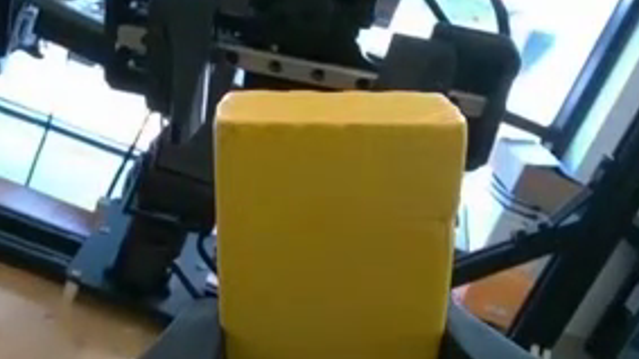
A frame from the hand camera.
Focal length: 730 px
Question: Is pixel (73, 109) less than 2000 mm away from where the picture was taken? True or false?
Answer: false

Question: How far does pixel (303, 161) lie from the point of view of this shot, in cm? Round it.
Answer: 9

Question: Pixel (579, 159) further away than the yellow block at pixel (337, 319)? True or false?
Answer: true

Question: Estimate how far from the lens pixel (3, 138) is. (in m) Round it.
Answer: 3.08

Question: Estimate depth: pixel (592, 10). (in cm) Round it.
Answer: 367

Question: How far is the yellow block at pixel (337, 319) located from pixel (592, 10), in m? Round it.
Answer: 3.89

